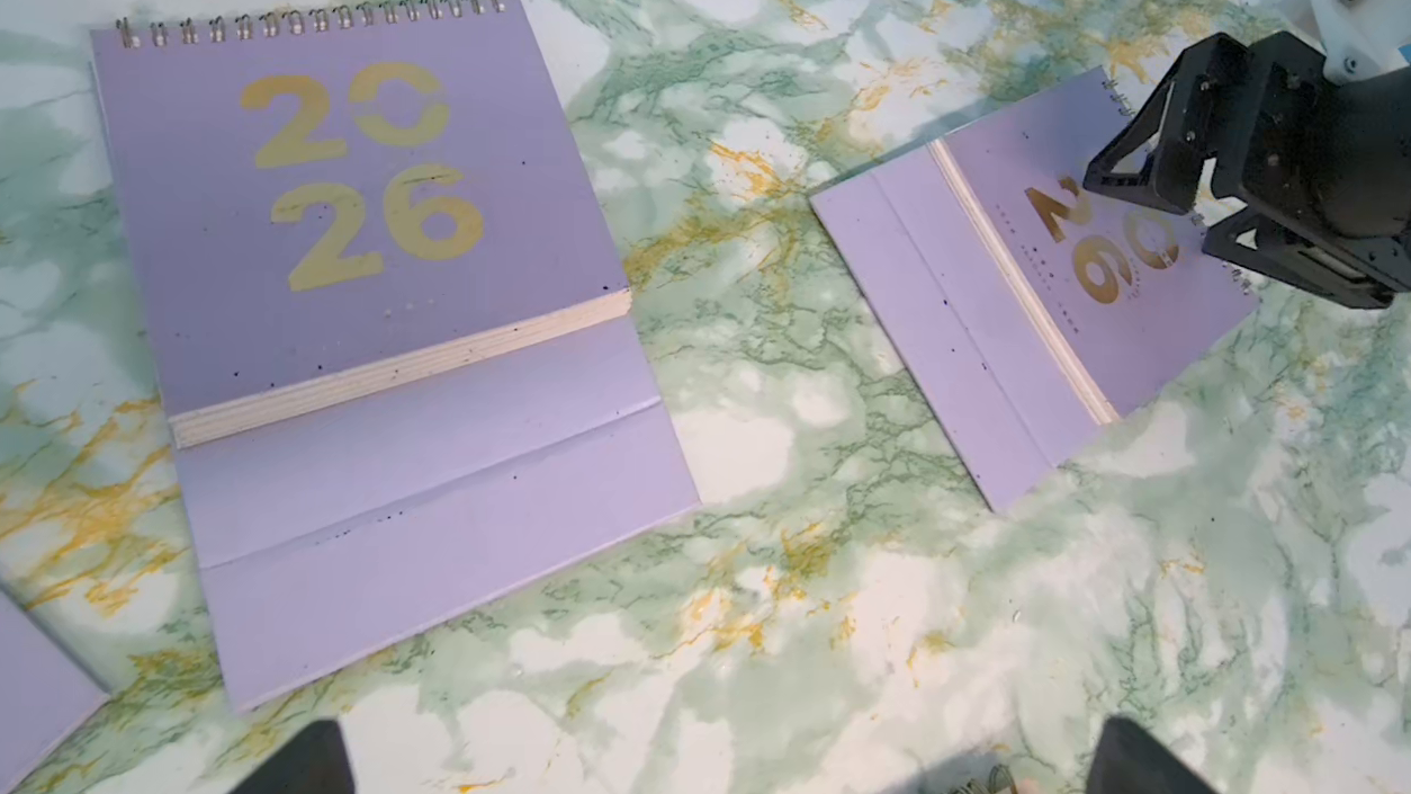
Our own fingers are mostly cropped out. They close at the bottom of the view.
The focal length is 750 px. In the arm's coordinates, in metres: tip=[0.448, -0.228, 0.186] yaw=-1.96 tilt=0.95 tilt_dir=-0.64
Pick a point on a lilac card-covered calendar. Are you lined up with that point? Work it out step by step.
Lilac card-covered calendar: pixel (1048, 300)
Where the gripper would land if lowered vertically: (532, 731)
Error right in the image: about 0.233 m
Error up in the image: about 0.175 m
Image right, in the arm's axes = (cos(yaw), sin(yaw)) = (cos(-1.96), sin(-1.96)) = (-0.379, -0.925)
Image up, in the arm's axes = (-sin(yaw), cos(yaw)) = (0.925, -0.379)
Move = error right * image right + error up * image up = 0.233 * (-0.379, -0.925) + 0.175 * (0.925, -0.379) = (0.074, -0.282) m
Target = tip + move = (0.448, -0.228) + (0.074, -0.282) = (0.522, -0.510) m
Length of the move = sqrt(0.074^2 + (-0.282)^2) = 0.292 m
Lined up (within 0.02 m)? 0.292 >= 0.02, so no
